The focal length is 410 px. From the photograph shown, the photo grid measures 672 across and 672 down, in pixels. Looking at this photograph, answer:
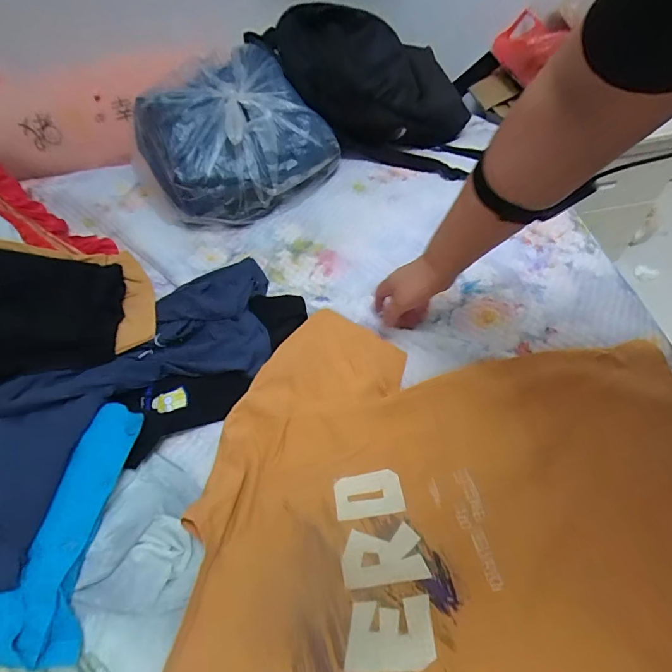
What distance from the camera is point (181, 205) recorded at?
0.83 metres

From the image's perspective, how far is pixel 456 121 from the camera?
40.03 inches

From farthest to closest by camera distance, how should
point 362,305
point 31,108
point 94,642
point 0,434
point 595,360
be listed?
1. point 31,108
2. point 362,305
3. point 595,360
4. point 0,434
5. point 94,642

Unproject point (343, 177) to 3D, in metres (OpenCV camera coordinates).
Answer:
(0.016, -0.361, 0.936)

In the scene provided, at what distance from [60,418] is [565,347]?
732 millimetres

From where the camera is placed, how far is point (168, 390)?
0.62 meters

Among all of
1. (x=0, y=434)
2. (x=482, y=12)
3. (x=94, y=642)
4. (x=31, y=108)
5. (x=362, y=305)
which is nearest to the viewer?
(x=94, y=642)

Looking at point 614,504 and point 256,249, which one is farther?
point 256,249

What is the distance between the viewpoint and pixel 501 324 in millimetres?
679

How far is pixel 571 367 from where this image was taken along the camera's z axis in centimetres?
60.5

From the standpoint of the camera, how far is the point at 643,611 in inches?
18.71

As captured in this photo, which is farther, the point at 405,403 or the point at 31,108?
the point at 31,108

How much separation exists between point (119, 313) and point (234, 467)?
41.5cm

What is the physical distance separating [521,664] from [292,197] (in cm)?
83.8

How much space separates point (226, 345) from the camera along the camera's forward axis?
2.107ft

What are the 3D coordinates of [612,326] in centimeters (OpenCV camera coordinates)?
(45.0, -1.5, 67.2)

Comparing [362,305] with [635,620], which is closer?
[635,620]

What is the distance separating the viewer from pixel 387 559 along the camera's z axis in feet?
1.57

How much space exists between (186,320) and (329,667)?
1.660ft

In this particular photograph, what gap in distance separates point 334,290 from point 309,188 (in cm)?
27.8

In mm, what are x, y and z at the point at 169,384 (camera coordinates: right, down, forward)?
(-253, 74, 626)

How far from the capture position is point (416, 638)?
427 mm

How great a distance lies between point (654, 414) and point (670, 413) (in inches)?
0.91
